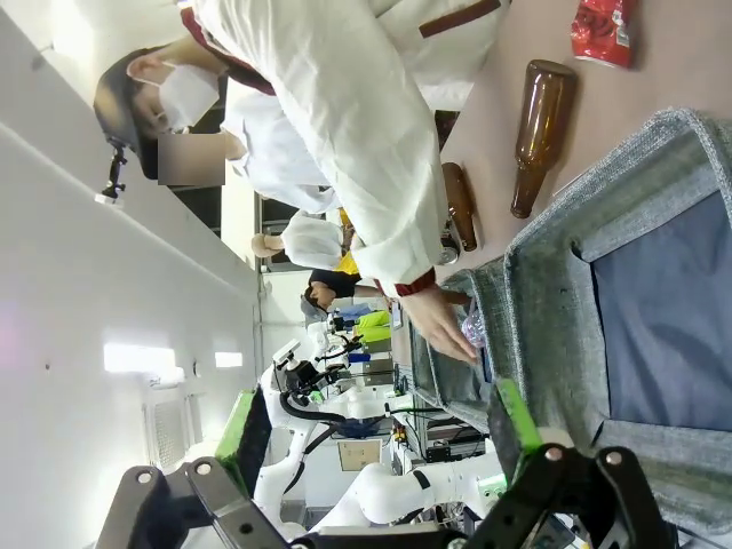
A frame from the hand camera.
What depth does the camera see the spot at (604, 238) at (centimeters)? Maybe 34.4 centimeters.
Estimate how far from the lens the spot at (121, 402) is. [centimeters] 222.6 centimeters or so.
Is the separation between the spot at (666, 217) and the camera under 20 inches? yes
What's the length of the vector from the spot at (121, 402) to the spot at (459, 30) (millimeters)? Roughly 2641 millimeters.
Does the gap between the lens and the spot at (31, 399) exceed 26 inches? yes
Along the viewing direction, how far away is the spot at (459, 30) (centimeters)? It's about 52.6 centimeters away.
